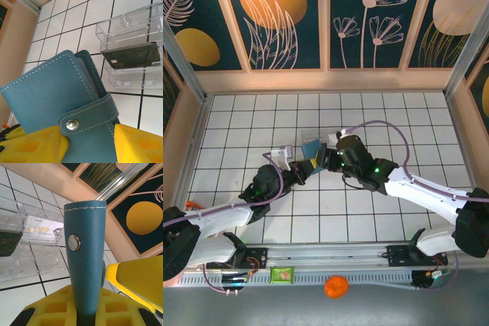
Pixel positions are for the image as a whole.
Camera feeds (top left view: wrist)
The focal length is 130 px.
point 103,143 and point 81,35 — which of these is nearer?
point 103,143

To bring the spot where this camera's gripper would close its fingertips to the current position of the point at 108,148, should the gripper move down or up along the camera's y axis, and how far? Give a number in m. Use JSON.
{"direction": "down", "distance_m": 0.018}

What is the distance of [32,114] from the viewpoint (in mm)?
109

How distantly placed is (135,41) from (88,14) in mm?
201

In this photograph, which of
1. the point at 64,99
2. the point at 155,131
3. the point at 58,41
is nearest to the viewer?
the point at 64,99

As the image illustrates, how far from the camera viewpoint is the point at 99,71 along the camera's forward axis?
13.16 inches

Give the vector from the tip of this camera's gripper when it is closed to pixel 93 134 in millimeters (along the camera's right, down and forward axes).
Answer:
(6, 6, 12)

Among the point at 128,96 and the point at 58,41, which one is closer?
the point at 128,96

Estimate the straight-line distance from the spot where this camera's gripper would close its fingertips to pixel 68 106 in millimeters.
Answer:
24

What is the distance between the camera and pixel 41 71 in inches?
3.95

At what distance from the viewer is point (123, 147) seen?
72 millimetres

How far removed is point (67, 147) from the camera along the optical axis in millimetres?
109

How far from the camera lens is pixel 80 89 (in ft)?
0.326

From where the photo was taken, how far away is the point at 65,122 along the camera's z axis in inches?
4.15

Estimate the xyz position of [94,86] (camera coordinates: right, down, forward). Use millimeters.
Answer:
(11, 4, 111)

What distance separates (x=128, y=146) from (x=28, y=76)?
0.081 m

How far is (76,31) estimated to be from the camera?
1.425ft

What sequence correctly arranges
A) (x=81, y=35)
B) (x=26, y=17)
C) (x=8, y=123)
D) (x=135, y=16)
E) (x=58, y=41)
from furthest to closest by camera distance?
1. (x=26, y=17)
2. (x=8, y=123)
3. (x=58, y=41)
4. (x=81, y=35)
5. (x=135, y=16)

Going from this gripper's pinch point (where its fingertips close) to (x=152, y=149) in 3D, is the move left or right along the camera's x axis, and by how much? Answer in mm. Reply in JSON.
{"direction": "right", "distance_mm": 32}

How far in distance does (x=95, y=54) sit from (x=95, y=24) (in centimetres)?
9.7

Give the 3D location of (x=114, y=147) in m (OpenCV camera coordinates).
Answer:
(0.026, 0.052, 0.104)

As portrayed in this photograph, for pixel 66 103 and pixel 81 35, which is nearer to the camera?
pixel 66 103

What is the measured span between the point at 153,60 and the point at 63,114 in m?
0.189

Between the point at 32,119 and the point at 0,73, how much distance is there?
0.579 metres

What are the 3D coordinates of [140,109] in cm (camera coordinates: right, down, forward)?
(11.1, 5.3, 25.1)

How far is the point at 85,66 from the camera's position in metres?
0.110

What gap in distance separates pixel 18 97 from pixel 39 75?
0.086 feet
